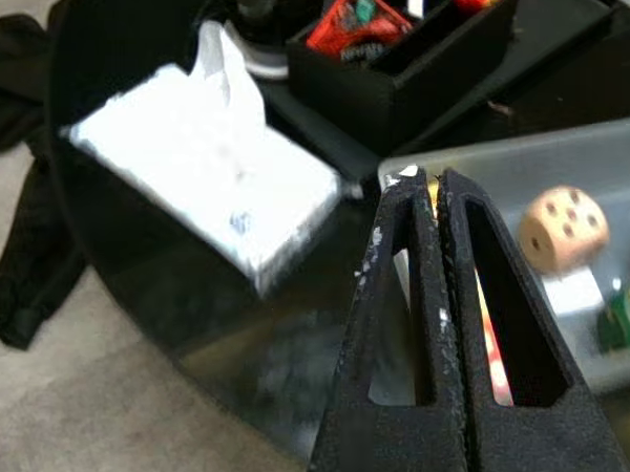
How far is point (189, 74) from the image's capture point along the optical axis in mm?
624

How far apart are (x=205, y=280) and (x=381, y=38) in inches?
9.32

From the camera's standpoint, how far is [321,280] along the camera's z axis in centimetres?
51.1

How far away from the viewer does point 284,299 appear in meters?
0.505

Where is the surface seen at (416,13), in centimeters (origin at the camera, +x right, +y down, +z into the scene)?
(8.8, -19.4, 58.5)

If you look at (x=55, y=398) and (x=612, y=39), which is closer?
(x=612, y=39)

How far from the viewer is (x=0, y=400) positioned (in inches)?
35.80

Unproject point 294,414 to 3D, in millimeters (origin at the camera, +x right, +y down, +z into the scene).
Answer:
(-13, 118, 460)

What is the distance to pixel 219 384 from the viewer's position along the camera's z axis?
47.2 centimetres

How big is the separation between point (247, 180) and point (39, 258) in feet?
1.863

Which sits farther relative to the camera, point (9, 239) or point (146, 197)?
point (9, 239)

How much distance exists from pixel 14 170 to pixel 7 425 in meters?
0.410

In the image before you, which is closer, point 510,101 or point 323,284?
point 323,284

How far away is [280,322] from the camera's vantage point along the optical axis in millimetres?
496

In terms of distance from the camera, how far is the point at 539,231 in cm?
47.4

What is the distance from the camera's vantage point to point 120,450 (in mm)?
870

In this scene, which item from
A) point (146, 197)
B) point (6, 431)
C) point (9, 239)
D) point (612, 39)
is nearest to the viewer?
point (146, 197)

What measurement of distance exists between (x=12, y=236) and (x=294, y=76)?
59.6 centimetres

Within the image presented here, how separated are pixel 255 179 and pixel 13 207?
68.5 cm

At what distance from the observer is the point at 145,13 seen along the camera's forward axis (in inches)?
26.42

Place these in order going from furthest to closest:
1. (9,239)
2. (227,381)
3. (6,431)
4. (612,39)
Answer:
(9,239) > (6,431) > (612,39) > (227,381)

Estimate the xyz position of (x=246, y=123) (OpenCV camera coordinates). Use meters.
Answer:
(-0.048, -0.080, 0.486)

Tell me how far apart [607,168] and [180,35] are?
405 mm
